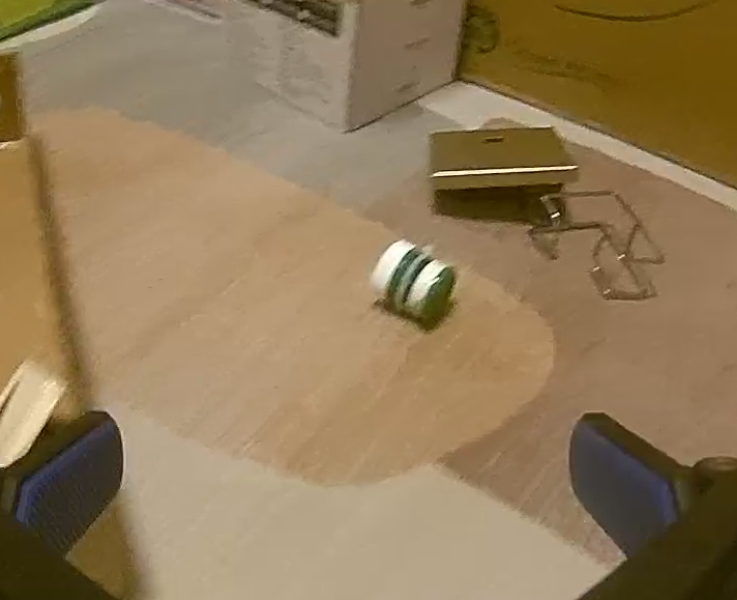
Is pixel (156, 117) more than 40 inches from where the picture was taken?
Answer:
No.
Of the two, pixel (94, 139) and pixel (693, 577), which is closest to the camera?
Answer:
Pixel (693, 577).
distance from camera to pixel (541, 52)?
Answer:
Around 21.9 inches.
